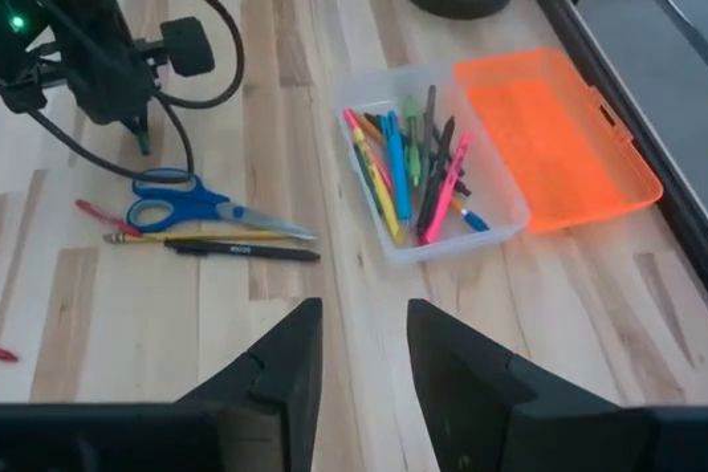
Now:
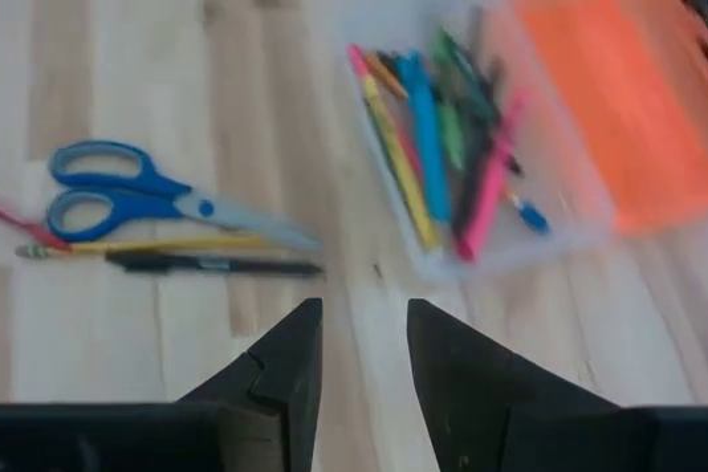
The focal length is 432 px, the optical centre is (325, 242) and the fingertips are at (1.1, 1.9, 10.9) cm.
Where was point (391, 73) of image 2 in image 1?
[374, 127]
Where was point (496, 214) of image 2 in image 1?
[447, 218]
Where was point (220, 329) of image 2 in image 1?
[241, 295]
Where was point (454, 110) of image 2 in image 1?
[417, 150]
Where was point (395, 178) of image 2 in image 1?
[374, 194]
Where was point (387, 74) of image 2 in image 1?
[371, 127]
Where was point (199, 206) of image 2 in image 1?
[233, 210]
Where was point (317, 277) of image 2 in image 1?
[315, 262]
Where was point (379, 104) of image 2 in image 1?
[365, 146]
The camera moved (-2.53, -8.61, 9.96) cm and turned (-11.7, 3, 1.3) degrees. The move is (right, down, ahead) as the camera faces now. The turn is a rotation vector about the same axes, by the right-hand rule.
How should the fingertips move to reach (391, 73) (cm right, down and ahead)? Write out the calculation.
Same point in image 1: (374, 127)
Lens distortion: small
Corrected for the turn = (374, 127) rotated by (11.7, -3, -1.3) degrees = (350, 25)
Parallax in y = 25 - 73 = -48 px
Pixels from centre = 25 - 242 = -217 px
Depth = (focal length · move down - pixels from centre · move ahead) / parallax = (432 · (-8.61) - (-217) · 9.96) / (-48) = (-3719.52 - (-2161.32)) / (-48) = -1558.2 / (-48) = 32.5 cm
Right of the camera = (x - centre x) · depth / focal length = (391 - 325) · 32.5 / 432 = 5.0 cm
Down from the camera = (y - centre y) · depth / focal length = (73 - 242) · 32.5 / 432 = -12.7 cm
From the fingertips = (right, down, depth) - fingertips = (5.0, -12.7, 32.5) - (1.1, 1.9, 10.9) = (3.9, -14.6, 21.6) cm
Between the fingers? no
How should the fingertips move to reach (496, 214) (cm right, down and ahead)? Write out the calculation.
Same point in image 1: (447, 218)
Lens distortion: small
Corrected for the turn = (447, 218) rotated by (11.7, -3, -1.3) degrees = (425, 126)
Parallax in y = 126 - 214 = -88 px
Pixels from centre = 126 - 242 = -116 px
Depth = (focal length · move down - pixels from centre · move ahead) / parallax = (432 · (-8.61) - (-116) · 9.96) / (-88) = (-3719.52 - (-1155.36)) / (-88) = -2564.16 / (-88) = 29.1 cm
Right of the camera = (x - centre x) · depth / focal length = (496 - 325) · 29.1 / 432 = 11.5 cm
Down from the camera = (y - centre y) · depth / focal length = (214 - 242) · 29.1 / 432 = -1.9 cm
From the fingertips = (right, down, depth) - fingertips = (11.5, -1.9, 29.1) - (1.1, 1.9, 10.9) = (10.4, -3.8, 18.2) cm
Between the fingers? no
